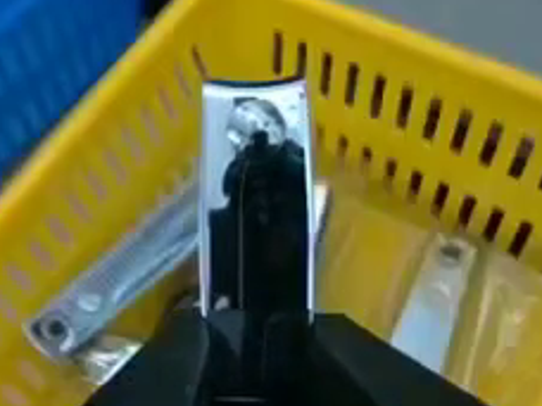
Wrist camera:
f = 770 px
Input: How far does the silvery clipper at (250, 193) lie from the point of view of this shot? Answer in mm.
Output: 98
